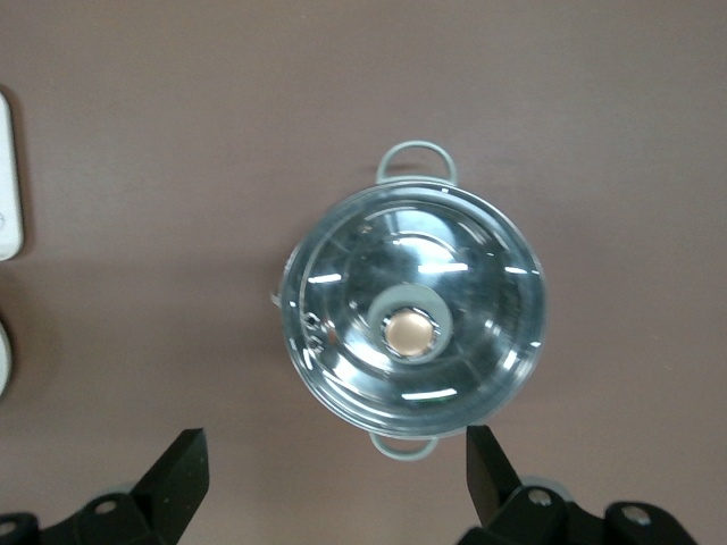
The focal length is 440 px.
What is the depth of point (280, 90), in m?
0.508
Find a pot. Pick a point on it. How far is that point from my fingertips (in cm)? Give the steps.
Where the fingertips would meet: pixel (337, 434), depth ~ 16.4 cm
Pot: pixel (412, 324), depth ~ 35.2 cm
Forward = object depth - fingertip depth = 35.2 - 16.4 = 18.8 cm
Right of the fingertips ~ 4.8 cm
Down from the fingertips ~ -2.0 cm
Straight-line distance = sqrt(forward**2 + right**2 + down**2) = sqrt(18.8**2 + 4.8**2 + (-2.0)**2) = 19.5 cm
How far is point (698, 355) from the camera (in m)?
0.516
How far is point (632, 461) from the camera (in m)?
0.544
